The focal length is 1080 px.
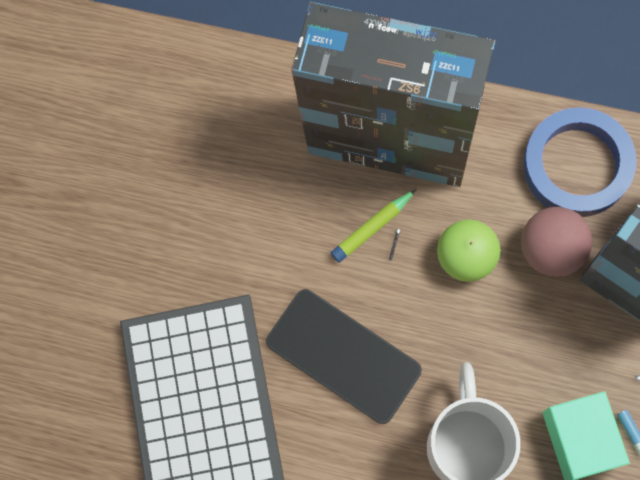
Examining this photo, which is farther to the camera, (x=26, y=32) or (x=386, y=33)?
(x=26, y=32)

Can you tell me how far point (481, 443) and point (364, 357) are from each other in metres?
0.137

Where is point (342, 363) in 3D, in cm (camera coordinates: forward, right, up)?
(104.2, 2.2, -11.9)

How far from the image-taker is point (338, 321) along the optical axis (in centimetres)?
105.2

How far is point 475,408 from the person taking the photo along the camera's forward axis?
0.995 meters

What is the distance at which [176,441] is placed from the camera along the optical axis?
3.359 feet

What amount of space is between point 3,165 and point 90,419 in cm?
28.2

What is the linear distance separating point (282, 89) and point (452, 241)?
25.0cm

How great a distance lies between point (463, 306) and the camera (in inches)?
41.61

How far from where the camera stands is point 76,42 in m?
1.149

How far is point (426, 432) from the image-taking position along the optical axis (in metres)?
1.029

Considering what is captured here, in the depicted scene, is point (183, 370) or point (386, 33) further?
point (183, 370)

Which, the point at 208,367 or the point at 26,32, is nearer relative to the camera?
the point at 208,367

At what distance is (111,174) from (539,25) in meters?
1.014

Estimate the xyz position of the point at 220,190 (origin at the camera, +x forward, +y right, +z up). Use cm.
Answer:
(110.0, -10.1, 5.0)

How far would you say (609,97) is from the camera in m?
1.833

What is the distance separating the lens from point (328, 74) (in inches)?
35.04
